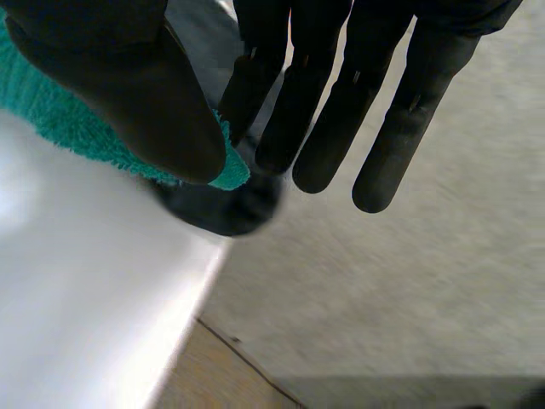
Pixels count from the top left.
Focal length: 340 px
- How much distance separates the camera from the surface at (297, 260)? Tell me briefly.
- Maybe 86 cm.
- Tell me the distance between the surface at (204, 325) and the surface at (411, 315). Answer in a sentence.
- The distance is about 65 cm.
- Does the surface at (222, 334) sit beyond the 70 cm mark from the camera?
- yes
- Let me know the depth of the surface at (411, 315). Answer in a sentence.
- It's 88 cm away.
